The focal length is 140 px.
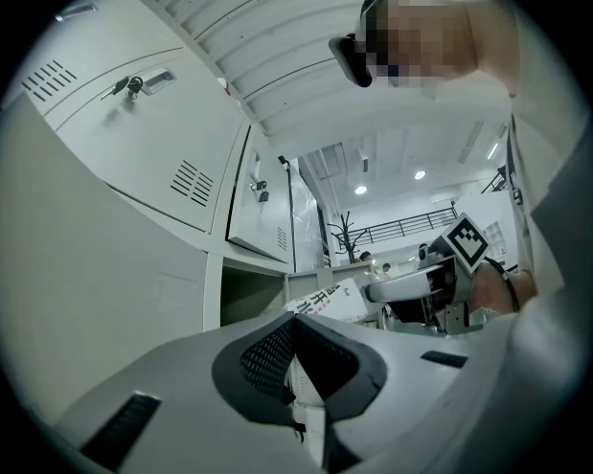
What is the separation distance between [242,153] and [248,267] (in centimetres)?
29.5

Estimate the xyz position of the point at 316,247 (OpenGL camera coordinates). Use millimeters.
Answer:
(115, -60, -817)

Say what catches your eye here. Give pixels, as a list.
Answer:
- bottle label [321,302]

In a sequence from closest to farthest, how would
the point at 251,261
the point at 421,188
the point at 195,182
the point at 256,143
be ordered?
the point at 195,182
the point at 251,261
the point at 256,143
the point at 421,188

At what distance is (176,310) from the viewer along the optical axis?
0.12 meters

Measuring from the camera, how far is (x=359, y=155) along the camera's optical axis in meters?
3.87

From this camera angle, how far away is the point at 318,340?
69 mm

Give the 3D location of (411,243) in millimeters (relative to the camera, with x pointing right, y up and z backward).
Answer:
(4585, -259, -4875)

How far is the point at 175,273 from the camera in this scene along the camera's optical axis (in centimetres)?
13.2

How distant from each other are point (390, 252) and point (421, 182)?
3032 millimetres

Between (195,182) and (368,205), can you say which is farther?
(368,205)

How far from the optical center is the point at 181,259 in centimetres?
14.4

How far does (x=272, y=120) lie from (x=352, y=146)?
3.38m

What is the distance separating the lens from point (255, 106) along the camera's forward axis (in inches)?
42.61

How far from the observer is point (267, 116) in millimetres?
1187

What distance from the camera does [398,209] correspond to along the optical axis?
525.0 centimetres

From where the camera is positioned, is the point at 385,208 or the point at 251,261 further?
the point at 385,208

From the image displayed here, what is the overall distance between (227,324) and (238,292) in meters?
0.15
